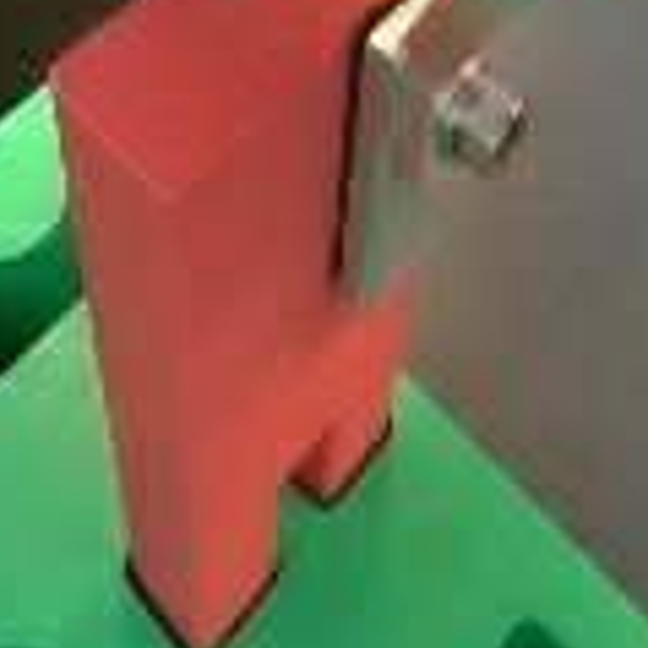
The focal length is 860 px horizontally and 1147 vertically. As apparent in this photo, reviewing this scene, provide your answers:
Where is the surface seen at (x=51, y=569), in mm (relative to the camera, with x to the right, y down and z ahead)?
(-61, 41, 185)

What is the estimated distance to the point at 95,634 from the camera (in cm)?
17.9

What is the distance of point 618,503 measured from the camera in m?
0.26

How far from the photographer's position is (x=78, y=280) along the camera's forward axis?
24.7cm

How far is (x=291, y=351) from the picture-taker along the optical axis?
0.14 metres

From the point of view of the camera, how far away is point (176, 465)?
0.438ft

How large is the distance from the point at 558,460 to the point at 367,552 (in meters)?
0.09

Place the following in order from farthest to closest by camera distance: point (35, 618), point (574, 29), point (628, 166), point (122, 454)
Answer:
point (574, 29) > point (628, 166) > point (35, 618) > point (122, 454)

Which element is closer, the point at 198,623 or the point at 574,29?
the point at 198,623

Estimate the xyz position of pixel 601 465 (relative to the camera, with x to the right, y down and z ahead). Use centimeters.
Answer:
(8.4, 3.2, 26.3)

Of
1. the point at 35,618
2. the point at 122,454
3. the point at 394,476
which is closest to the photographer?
the point at 122,454

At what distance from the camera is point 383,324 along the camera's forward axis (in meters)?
0.17

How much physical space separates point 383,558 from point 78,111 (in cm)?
11.4

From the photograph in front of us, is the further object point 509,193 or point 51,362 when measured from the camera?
point 509,193

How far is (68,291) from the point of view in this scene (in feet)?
0.80

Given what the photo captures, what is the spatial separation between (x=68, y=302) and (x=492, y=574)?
13.3 cm

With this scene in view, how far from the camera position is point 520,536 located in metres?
0.20

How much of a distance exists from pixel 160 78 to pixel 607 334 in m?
0.21

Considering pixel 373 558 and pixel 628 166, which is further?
pixel 628 166

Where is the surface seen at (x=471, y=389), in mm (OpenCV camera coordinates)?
(46, 16, 273)

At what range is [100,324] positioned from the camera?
13.0 cm

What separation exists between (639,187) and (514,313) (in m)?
0.07

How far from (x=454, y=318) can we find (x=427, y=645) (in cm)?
11.6
